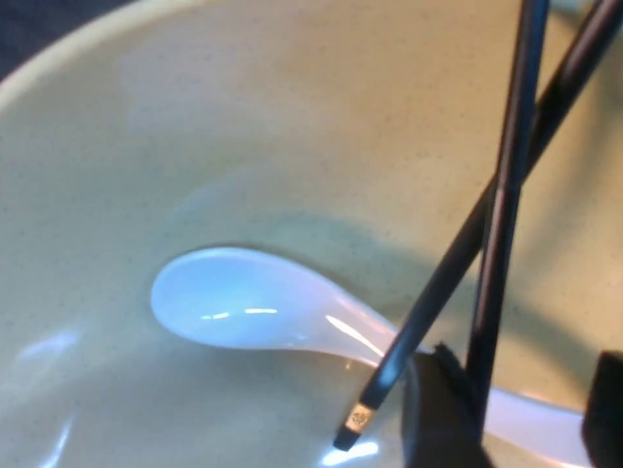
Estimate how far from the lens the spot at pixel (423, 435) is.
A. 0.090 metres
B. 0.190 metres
A.
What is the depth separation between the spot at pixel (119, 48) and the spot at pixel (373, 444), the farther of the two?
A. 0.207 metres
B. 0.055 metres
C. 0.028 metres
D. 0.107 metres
D.
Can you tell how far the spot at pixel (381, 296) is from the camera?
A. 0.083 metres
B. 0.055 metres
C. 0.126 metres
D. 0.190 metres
D.
